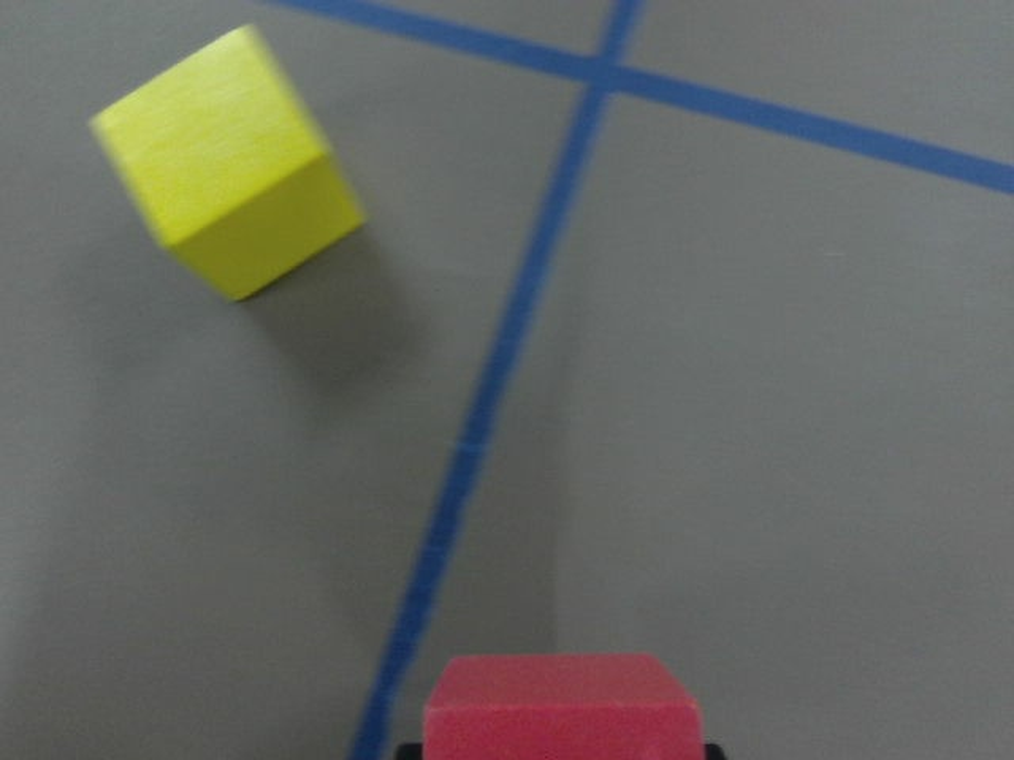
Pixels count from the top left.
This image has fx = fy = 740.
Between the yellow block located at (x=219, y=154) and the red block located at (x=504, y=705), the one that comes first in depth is the red block.
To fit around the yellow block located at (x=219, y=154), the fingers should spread 2 inches.
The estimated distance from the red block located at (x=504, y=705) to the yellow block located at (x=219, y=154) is 7 inches.
